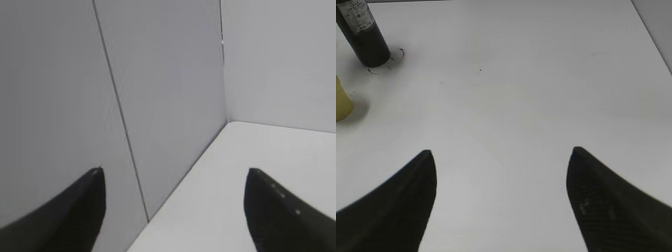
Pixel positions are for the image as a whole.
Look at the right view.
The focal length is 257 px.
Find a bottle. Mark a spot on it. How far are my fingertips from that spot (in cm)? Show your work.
Where the fingertips would meet: pixel (502, 170), depth ≈ 12.1 cm
Bottle: pixel (365, 36), depth ≈ 42.3 cm
Forward = object depth − fingertip depth = 42.3 − 12.1 = 30.2 cm
Right of the fingertips ≈ -22.7 cm
Down from the fingertips ≈ -15.5 cm
Total distance = √(forward² + right² + down²) = √(30.2² + (-22.7)² + (-15.5)²) = 40.8 cm
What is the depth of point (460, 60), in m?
0.496
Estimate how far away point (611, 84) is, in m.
0.441
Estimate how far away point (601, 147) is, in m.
0.372
